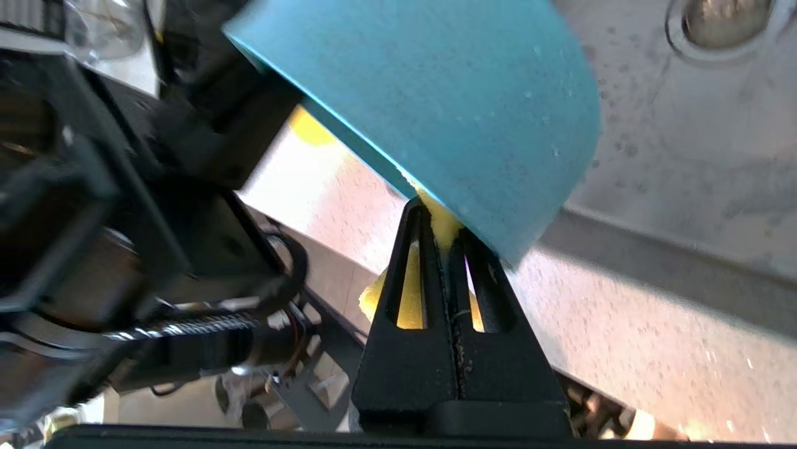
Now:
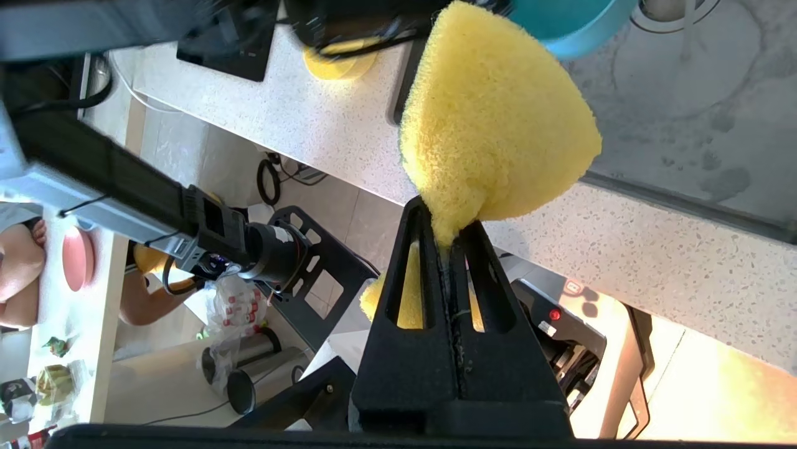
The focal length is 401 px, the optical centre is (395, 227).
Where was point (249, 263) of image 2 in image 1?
[238, 361]
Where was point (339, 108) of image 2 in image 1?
[331, 171]
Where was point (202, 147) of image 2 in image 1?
hidden
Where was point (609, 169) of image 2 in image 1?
[652, 227]
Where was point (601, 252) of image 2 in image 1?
[663, 375]
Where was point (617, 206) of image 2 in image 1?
[683, 320]
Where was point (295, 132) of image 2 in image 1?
[285, 195]
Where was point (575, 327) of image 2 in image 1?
hidden
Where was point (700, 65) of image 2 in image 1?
[764, 104]
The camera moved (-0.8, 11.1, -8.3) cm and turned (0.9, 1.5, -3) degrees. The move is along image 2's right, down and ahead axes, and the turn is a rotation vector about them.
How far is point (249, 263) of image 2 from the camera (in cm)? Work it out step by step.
Match in image 1: (238, 361)
Lens distortion: small
Corrected for the turn = (238, 361) rotated by (-0.9, -1.5, 3) degrees = (218, 361)
Disparity in y = 361 - 263 = 98 px
Pixels from centre = 361 - 227 = 134 px
Depth = (focal length × move down - pixels from centre × move ahead) / disparity = (401 × 11.1 - 134 × (-8.3)) / 98 = (4451.1 - (-1112.2)) / 98 = 5563.3 / 98 = 56.8 cm
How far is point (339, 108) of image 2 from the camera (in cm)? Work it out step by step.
Match in image 1: (331, 171)
Lens distortion: small
Corrected for the turn = (331, 171) rotated by (-0.9, -1.5, 3) degrees = (323, 174)
Disparity in y = 174 - 108 = 66 px
Pixels from centre = 174 - 227 = -53 px
Depth = (focal length × move down - pixels from centre × move ahead) / disparity = (401 × 11.1 - (-53) × (-8.3)) / 66 = (4451.1 - 439.9) / 66 = 4011.2 / 66 = 60.8 cm
